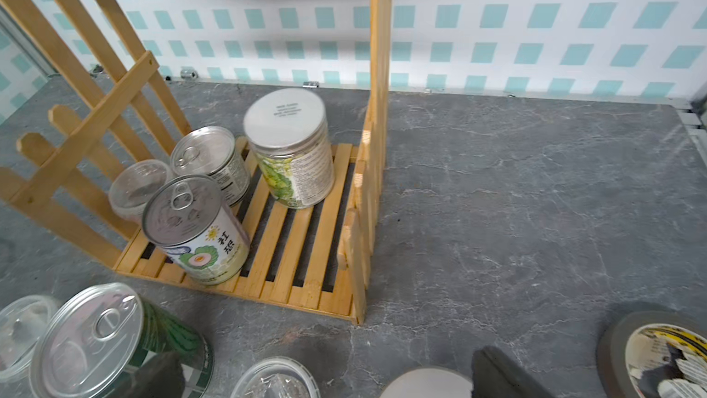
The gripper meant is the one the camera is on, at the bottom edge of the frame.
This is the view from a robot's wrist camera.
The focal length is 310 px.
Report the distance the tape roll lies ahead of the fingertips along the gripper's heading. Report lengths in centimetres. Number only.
9.1
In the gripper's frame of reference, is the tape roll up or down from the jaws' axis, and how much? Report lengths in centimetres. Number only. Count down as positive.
14.2
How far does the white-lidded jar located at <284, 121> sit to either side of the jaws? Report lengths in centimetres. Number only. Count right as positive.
-4.4
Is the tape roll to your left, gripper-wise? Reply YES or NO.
NO
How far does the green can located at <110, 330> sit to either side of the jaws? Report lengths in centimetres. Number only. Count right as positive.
-15.2
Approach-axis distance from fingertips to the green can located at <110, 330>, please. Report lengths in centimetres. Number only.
9.1
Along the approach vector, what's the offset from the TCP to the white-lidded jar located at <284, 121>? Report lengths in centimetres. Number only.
25.0
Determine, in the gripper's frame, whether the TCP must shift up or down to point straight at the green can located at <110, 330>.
down
